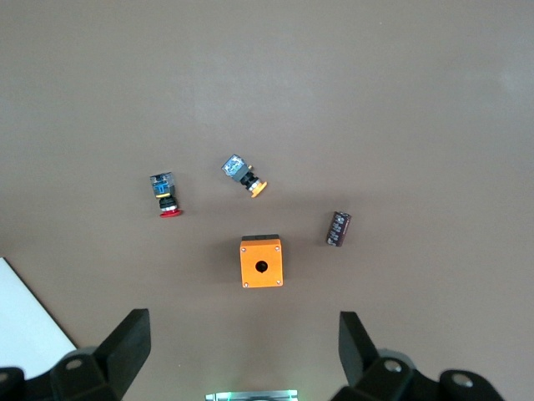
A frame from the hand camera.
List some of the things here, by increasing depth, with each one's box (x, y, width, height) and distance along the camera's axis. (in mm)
1. orange square box: [239, 235, 44, 53], 561 mm
2. white board: [0, 258, 76, 121], 574 mm
3. small black relay: [326, 211, 25, 35], 595 mm

